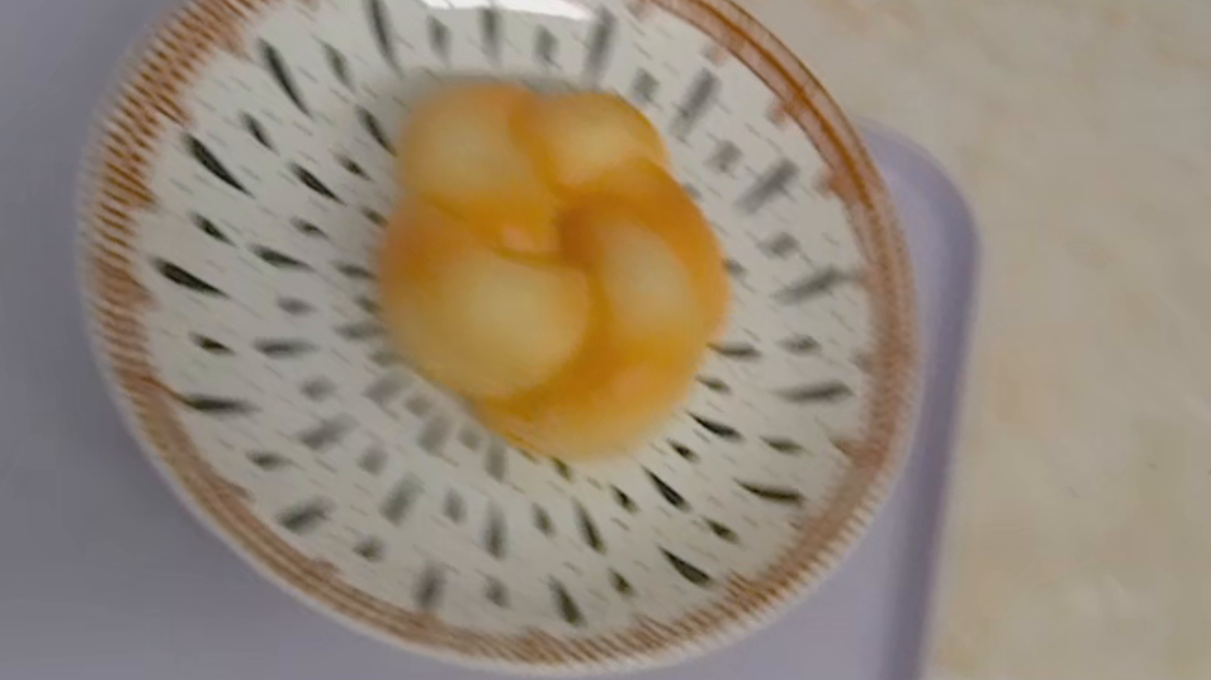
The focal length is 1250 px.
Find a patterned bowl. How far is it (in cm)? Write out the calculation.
Position in the image: (465, 547)
Opposite edges: (172, 16), (831, 566)
Span in the image = sqrt((831 - 172)^2 + (566 - 16)^2) = 858 px
Physical span ≈ 20.2 cm
Depth = focal length * physical span / span in the image = 1250 * 20.2 / 858 = 29.4 cm
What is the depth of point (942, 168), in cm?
41.1
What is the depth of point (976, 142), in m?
0.42
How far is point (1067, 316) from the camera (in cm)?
39.9
